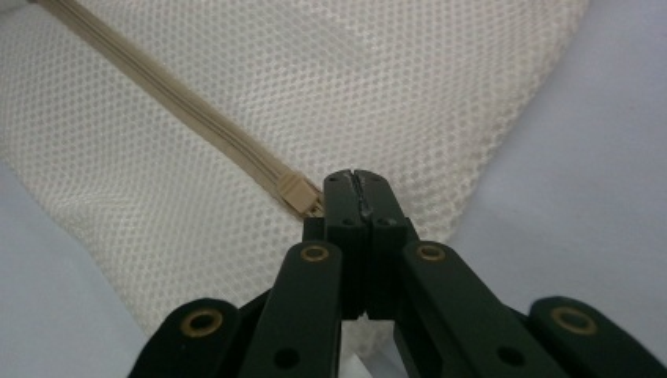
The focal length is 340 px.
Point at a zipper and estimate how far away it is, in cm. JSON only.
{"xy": [290, 188], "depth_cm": 12.5}
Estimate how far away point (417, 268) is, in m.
0.07
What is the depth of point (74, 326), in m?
0.15
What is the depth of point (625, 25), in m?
0.13
